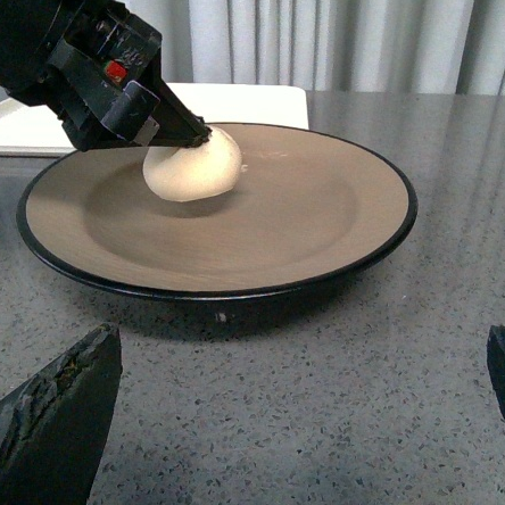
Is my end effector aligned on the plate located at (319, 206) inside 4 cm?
Nope

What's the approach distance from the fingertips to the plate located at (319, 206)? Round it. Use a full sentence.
Only counting the approach direction, the plate located at (319, 206) is forward of the fingertip plane by 19 cm.

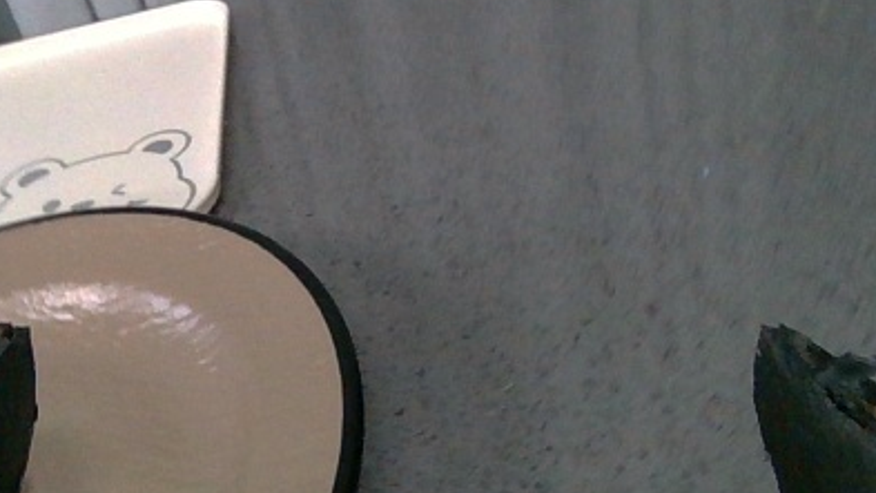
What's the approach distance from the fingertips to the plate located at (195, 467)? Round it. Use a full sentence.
Only counting the approach direction, the plate located at (195, 467) is forward of the fingertip plane by 10 cm.

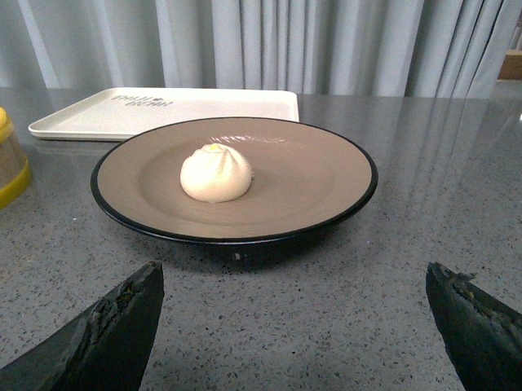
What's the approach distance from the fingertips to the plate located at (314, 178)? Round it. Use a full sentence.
Only counting the approach direction, the plate located at (314, 178) is forward of the fingertip plane by 19 cm.

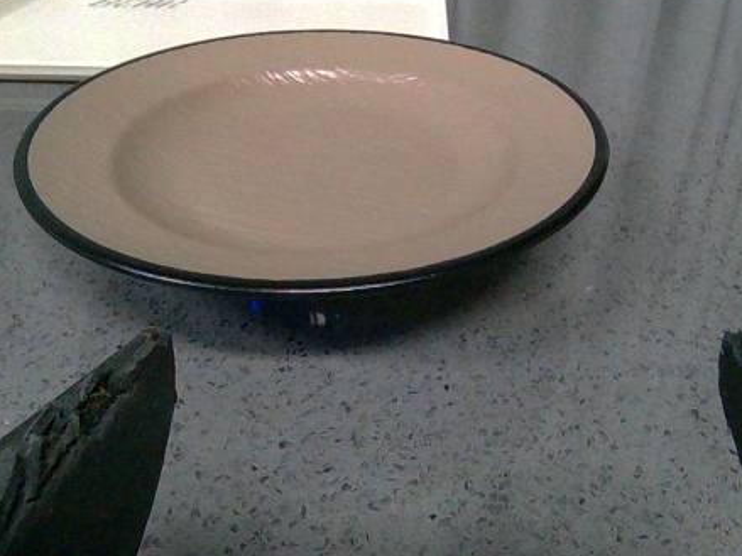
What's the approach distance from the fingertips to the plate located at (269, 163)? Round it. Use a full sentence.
Only counting the approach direction, the plate located at (269, 163) is forward of the fingertip plane by 20 cm.

